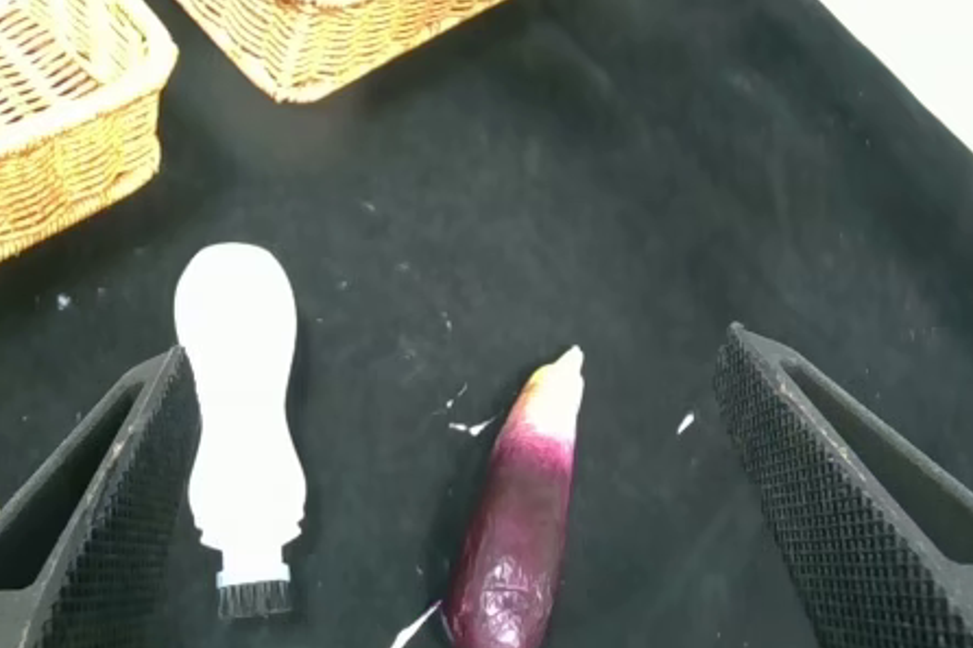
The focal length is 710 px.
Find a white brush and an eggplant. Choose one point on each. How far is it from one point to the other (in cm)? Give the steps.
White brush: pixel (234, 302), depth ≈ 28.8 cm
Eggplant: pixel (496, 607), depth ≈ 26.4 cm
Offset in the image plane ≈ 15.6 cm
Depth offset = 28.8 - 26.4 = 2.4 cm
Distance = sqrt(offset in the image plane^2 + depth offset^2) = sqrt(15.6^2 + 2.4^2) = 15.8 cm
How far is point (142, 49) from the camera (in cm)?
28.1
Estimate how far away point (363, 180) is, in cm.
36.5
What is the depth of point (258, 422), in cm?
27.1
